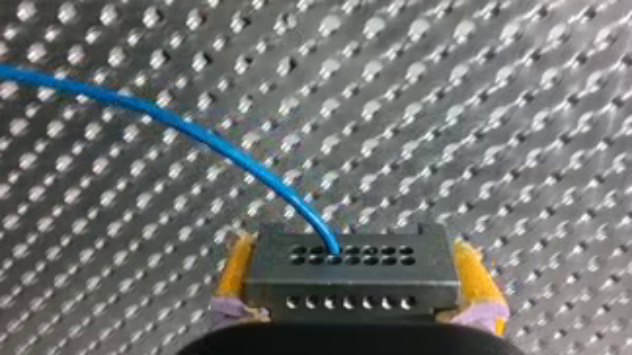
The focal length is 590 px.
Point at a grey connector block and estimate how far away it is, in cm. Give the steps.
Position in the image: (391, 279)
Edge pixels: (248, 273), (455, 273)
Size in the image = 455 - 248 = 207 px
Physical size ≈ 4.1 cm
Distance = focal length · physical size / size in the image = 590 · 4.1 / 207 = 11.7 cm
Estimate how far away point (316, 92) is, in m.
0.279
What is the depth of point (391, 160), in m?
0.293
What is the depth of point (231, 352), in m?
0.078
